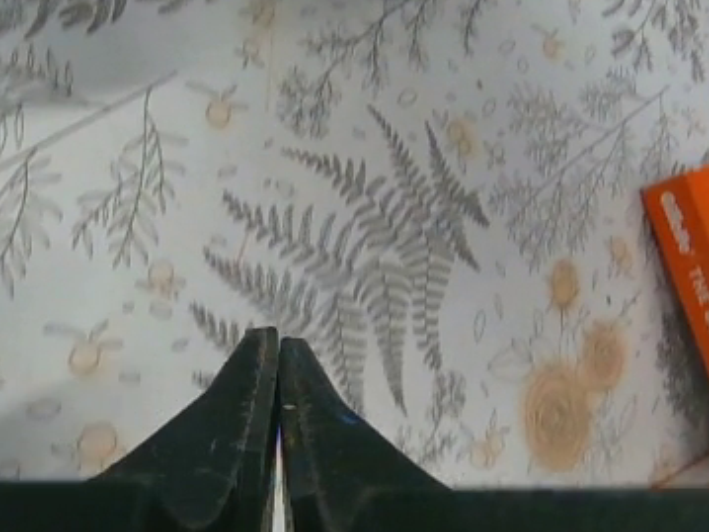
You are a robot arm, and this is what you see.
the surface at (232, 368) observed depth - 12.1 cm
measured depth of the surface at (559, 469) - 32.7 cm
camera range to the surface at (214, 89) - 24.6 cm
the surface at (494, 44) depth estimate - 33.3 cm
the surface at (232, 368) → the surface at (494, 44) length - 25.1 cm
